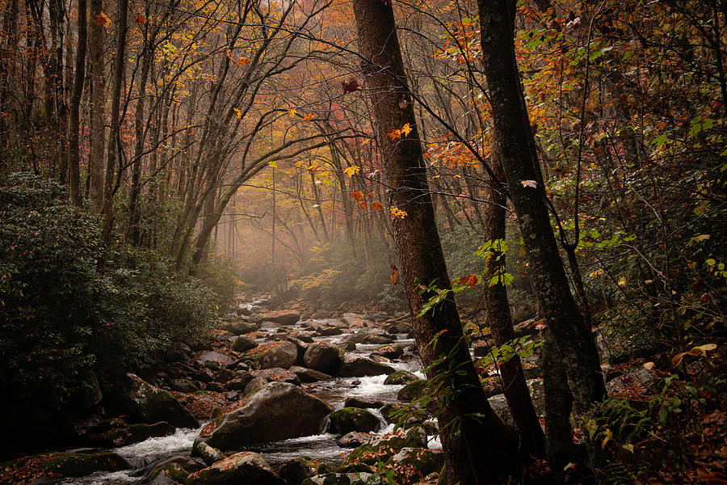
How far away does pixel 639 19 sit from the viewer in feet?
13.3

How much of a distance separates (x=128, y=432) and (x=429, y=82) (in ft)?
42.8

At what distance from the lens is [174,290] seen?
33.0ft

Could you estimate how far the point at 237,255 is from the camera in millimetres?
37406

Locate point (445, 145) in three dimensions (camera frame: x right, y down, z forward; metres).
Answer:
(1.13, -1.33, 5.21)

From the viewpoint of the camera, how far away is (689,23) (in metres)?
3.42

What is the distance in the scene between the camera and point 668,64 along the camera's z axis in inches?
170

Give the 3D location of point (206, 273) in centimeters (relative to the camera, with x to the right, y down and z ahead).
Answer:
(-675, 134, 1627)

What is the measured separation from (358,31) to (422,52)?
34.2 ft

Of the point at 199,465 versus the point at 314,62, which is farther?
the point at 314,62

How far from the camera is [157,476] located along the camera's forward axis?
4684 mm

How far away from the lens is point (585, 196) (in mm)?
4734

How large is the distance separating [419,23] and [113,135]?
8888 mm

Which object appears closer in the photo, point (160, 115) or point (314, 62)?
point (160, 115)

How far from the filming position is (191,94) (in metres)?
13.9

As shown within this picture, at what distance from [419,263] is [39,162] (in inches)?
373

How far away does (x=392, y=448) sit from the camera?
493 cm

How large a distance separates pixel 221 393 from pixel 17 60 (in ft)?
28.3

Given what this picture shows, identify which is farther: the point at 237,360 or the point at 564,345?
the point at 237,360

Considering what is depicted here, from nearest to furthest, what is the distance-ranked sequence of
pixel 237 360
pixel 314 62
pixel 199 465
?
pixel 199 465, pixel 237 360, pixel 314 62

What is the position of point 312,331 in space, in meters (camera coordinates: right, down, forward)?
(-2.30, 3.97, 16.97)

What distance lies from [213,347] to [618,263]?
1132 cm

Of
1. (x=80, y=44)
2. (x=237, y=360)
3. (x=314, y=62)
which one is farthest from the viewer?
(x=314, y=62)
